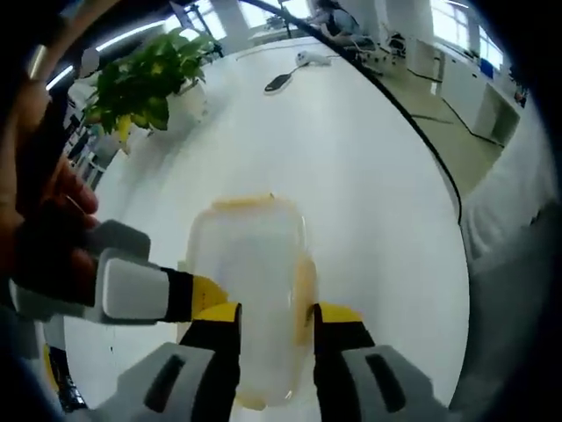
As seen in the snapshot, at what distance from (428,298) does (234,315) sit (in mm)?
197

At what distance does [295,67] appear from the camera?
19.09 inches

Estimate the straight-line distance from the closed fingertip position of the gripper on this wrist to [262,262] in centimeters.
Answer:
8.8

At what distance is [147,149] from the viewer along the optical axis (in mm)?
478

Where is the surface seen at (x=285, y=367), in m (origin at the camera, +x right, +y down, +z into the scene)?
(0.008, 0.156, 0.148)

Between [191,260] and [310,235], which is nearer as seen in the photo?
[310,235]

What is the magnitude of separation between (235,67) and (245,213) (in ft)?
2.930

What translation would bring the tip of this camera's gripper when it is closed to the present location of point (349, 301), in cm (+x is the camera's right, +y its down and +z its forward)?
(7.5, 3.5, 4.2)

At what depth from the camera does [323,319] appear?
8.8 centimetres

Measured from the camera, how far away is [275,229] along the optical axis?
22.6 cm

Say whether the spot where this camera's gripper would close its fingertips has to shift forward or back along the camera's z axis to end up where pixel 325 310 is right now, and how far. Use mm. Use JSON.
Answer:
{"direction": "back", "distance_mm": 28}

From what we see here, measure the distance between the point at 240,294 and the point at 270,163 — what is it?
0.640 ft

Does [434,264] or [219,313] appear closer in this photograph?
[219,313]

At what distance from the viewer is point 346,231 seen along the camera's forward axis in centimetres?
20.1

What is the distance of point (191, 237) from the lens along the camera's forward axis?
10.01 inches

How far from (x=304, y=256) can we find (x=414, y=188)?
0.176 m

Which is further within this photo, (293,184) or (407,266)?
(293,184)

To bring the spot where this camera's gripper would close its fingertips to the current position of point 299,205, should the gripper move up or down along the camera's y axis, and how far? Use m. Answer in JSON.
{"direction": "up", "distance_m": 0.066}

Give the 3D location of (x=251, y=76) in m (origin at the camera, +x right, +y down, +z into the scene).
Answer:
(-0.097, -0.512, 0.527)

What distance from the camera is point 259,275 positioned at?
20.4cm

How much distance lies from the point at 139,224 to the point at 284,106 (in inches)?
15.82

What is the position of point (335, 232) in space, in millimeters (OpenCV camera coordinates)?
(66, 17, 204)

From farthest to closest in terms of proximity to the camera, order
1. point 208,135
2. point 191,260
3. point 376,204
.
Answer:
1. point 208,135
2. point 191,260
3. point 376,204

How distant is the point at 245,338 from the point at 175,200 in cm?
26.0

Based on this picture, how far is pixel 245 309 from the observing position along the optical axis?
189mm

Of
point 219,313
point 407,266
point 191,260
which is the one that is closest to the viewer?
point 219,313

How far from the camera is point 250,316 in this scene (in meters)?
0.184
